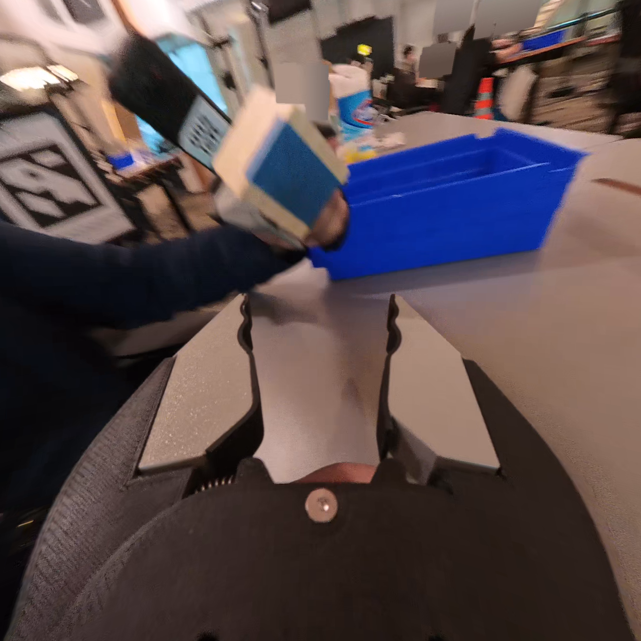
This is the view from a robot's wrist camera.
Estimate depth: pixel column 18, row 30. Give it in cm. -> Close to 321.7 centimeters.
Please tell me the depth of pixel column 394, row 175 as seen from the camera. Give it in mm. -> Its depth is about 460 millimeters.
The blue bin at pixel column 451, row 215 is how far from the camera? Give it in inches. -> Approximately 11.9 inches.
